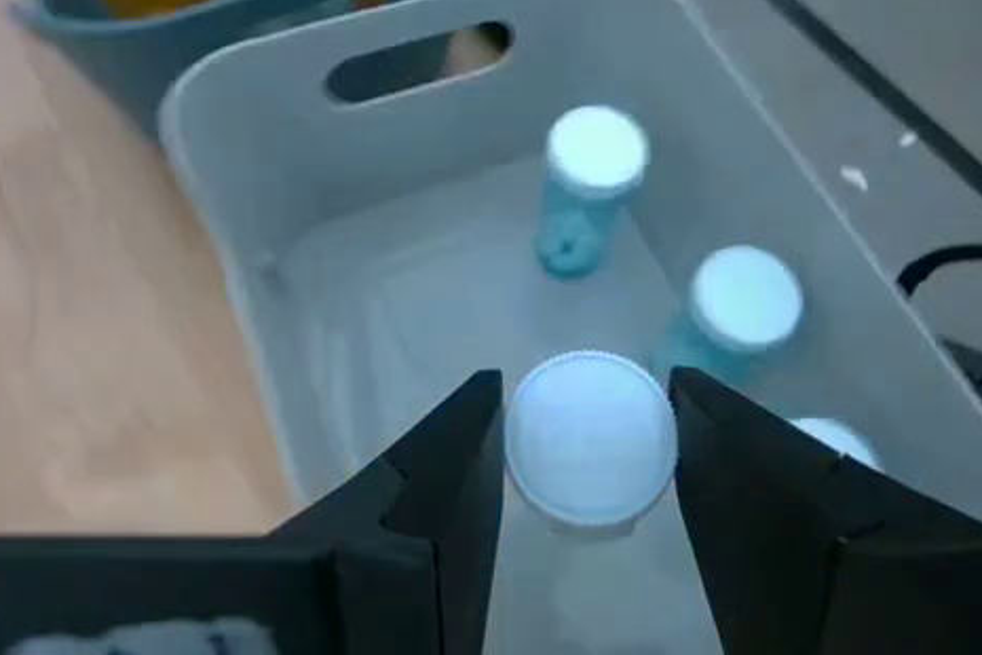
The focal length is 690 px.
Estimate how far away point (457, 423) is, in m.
0.084
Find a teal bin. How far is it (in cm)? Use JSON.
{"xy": [129, 53], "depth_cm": 17.7}
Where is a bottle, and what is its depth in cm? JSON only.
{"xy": [594, 140], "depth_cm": 18.2}
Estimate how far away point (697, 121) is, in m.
0.193
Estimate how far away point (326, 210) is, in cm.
23.3
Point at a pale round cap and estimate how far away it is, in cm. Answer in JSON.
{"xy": [590, 429], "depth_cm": 9.9}
